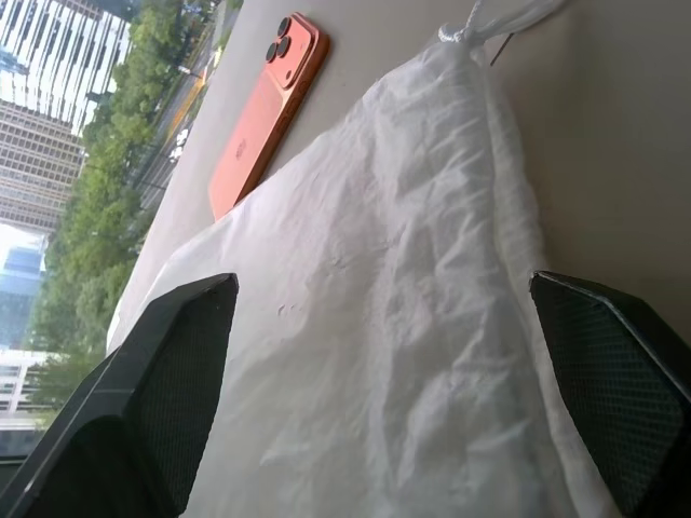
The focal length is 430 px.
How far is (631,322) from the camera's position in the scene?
0.219ft

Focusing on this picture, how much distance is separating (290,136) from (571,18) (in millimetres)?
235

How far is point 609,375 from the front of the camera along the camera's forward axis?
7.1 cm

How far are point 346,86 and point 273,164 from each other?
10.4 centimetres

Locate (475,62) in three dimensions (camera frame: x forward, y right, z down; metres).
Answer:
(0.148, 0.046, -0.070)

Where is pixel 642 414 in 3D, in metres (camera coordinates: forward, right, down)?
(0.064, 0.045, 0.023)

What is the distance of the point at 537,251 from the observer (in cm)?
10.8

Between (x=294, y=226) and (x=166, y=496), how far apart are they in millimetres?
166

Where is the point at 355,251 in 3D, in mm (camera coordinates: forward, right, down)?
(163, 4, -4)

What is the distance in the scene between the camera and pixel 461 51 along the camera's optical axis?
0.149 metres

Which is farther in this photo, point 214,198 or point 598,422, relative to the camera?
point 214,198

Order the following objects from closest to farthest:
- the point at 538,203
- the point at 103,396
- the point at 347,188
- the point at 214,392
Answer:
the point at 103,396 → the point at 214,392 → the point at 538,203 → the point at 347,188

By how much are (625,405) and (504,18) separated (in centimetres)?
13.1

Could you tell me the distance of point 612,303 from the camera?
7.1cm

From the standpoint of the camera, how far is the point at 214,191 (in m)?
0.431

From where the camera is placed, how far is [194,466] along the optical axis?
74 mm

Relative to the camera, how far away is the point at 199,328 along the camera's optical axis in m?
0.076

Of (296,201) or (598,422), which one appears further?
(296,201)

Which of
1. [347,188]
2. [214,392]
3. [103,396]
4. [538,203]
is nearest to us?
[103,396]

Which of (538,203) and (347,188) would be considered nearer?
(538,203)

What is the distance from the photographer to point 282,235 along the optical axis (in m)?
0.227

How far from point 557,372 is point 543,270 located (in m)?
0.026
